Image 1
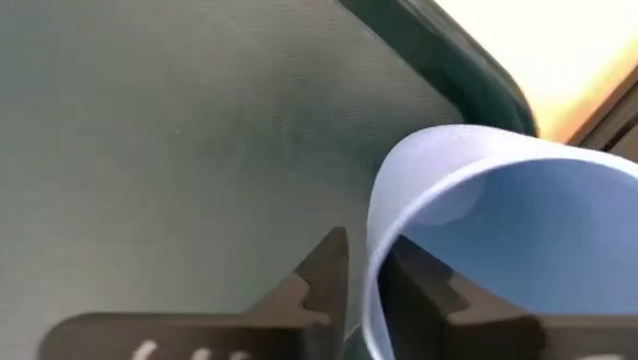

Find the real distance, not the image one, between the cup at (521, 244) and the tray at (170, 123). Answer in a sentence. The cup at (521, 244) and the tray at (170, 123) are 0.16 metres apart.
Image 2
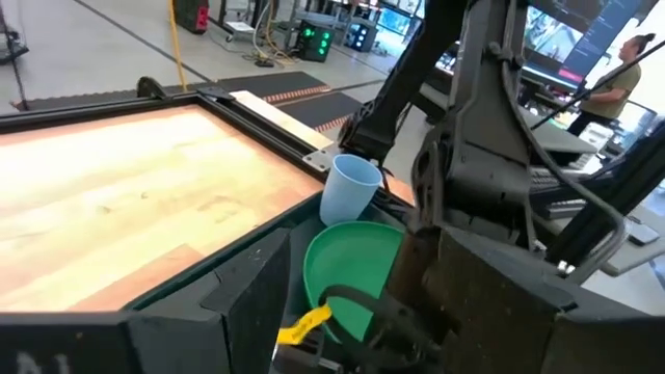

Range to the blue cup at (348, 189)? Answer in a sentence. The camera is separated from the blue cup at (348, 189) by 0.49 metres.
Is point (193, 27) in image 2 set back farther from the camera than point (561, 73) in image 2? Yes.
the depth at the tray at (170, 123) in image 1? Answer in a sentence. The tray at (170, 123) in image 1 has a depth from the camera of 0.17 metres.
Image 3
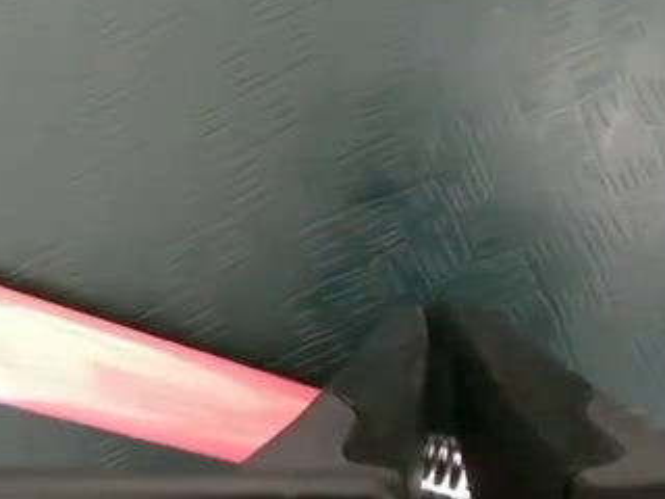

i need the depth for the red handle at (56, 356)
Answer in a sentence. The distance from the camera to the red handle at (56, 356) is 0.11 metres.
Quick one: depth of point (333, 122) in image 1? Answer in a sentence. The distance between the lens and point (333, 122) in image 1 is 0.17 metres.
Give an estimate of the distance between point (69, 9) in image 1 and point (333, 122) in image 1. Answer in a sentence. The distance separating point (69, 9) in image 1 and point (333, 122) in image 1 is roughly 0.12 metres.
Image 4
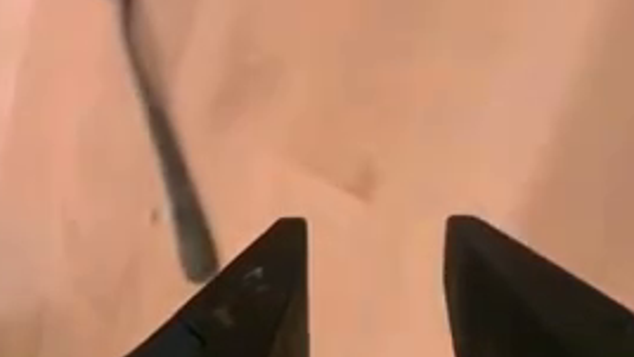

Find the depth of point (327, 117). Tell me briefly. In camera coordinates, point (327, 117) has a depth of 0.25 metres.
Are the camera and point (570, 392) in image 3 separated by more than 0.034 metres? Yes.
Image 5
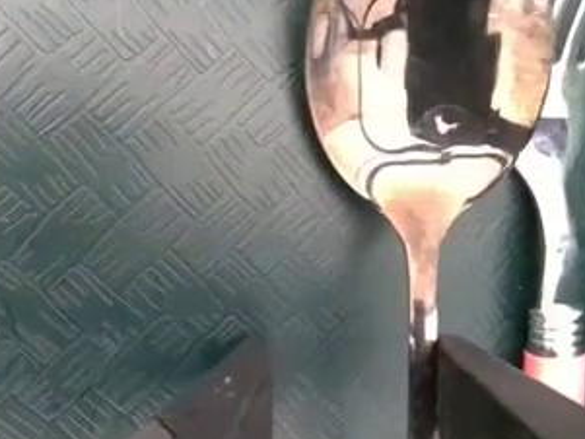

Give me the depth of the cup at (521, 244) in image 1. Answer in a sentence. The scene depth at the cup at (521, 244) in image 1 is 0.14 metres.
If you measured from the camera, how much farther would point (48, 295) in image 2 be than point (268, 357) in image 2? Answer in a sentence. From the camera, point (48, 295) in image 2 is more distant than point (268, 357) in image 2 by 0.23 metres.
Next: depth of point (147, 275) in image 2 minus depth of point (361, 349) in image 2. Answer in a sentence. The depth offset of point (147, 275) in image 2 relative to point (361, 349) in image 2 is 0.12 metres.
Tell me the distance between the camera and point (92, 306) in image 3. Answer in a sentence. In camera coordinates, point (92, 306) in image 3 has a depth of 0.11 metres.
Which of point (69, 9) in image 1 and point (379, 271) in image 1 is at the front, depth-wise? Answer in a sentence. Looking at point (69, 9) in image 1 and point (379, 271) in image 1, what sits nearer the lens is point (379, 271) in image 1.
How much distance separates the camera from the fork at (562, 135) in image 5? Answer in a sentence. The picture puts the fork at (562, 135) in image 5 at a depth of 0.12 metres.
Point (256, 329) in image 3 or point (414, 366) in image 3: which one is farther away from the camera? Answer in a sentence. Measured from the camera, the farther of point (256, 329) in image 3 and point (414, 366) in image 3 is point (256, 329) in image 3.
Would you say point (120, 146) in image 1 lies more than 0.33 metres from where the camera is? No.
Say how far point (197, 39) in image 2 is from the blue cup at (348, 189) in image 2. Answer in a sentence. In the real scene, point (197, 39) in image 2 and the blue cup at (348, 189) in image 2 are separated by 4.16 metres, point to point.
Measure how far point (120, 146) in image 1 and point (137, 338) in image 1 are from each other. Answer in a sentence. distance from point (120, 146) in image 1 to point (137, 338) in image 1 is roughly 0.16 metres
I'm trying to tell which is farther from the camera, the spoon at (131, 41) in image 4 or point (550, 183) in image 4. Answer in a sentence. Of the spoon at (131, 41) in image 4 and point (550, 183) in image 4, the one with the larger depth is the spoon at (131, 41) in image 4.
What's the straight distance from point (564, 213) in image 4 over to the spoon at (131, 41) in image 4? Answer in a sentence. The straight-line distance between point (564, 213) in image 4 and the spoon at (131, 41) in image 4 is 0.17 metres.
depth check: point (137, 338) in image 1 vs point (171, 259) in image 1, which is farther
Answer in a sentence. Between point (171, 259) in image 1 and point (137, 338) in image 1, the one that lies farther from the camera is point (171, 259) in image 1.
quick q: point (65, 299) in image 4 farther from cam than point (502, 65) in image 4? Yes.
